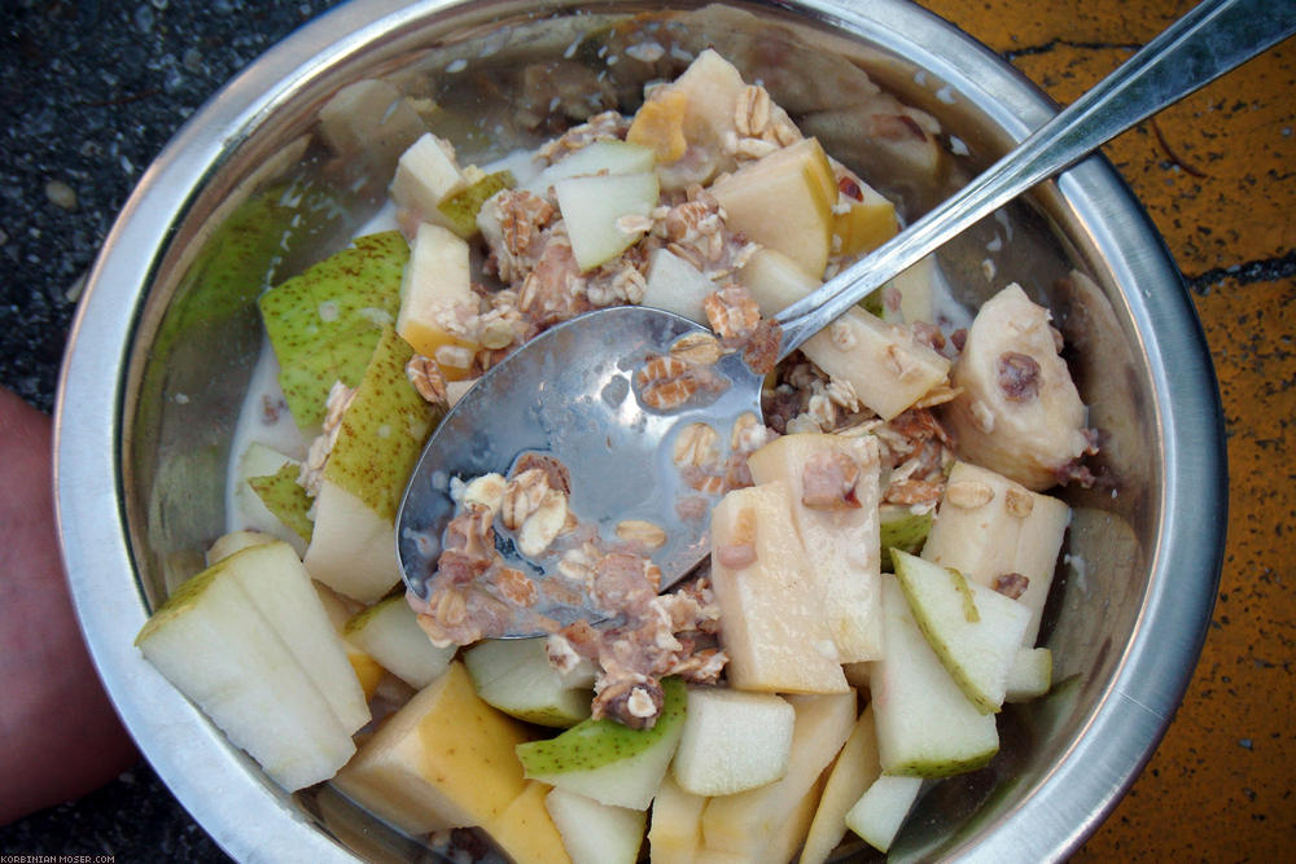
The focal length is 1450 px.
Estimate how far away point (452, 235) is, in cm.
24.7
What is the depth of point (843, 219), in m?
0.240
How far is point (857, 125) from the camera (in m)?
0.251
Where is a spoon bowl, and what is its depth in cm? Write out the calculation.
Position in the image: (587, 438)
Opposite edges: (401, 529), (748, 368)
Span in the image = sqrt((748 - 401)**2 + (529 - 368)**2) = 383 px
Real span ~ 6.0 cm
Depth = focal length * real span / span in the image = 1450 * 6.0 / 383 = 22.7 cm
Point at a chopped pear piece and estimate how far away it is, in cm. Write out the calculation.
Position in the image: (368, 478)
Opposite edges: (345, 592), (394, 330)
Span in the image = sqrt((394 - 345)**2 + (592 - 330)**2) = 267 px
Real span ~ 4.1 cm
Depth = focal length * real span / span in the image = 1450 * 4.1 / 267 = 22.3 cm
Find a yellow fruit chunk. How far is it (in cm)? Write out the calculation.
Position in the image: (769, 597)
Opposite edges: (740, 488), (795, 691)
Span in the image = sqrt((795 - 740)**2 + (691 - 488)**2) = 210 px
Real span ~ 3.1 cm
Depth = focal length * real span / span in the image = 1450 * 3.1 / 210 = 21.4 cm
